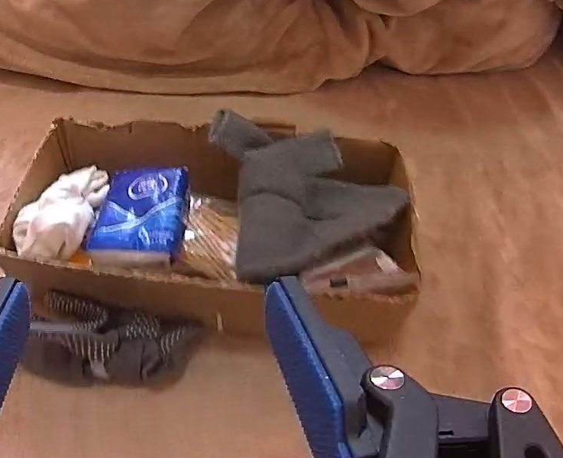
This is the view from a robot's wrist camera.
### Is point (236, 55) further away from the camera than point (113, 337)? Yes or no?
Yes

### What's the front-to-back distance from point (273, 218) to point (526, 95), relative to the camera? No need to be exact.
22 centimeters

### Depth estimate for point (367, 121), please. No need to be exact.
44 centimeters

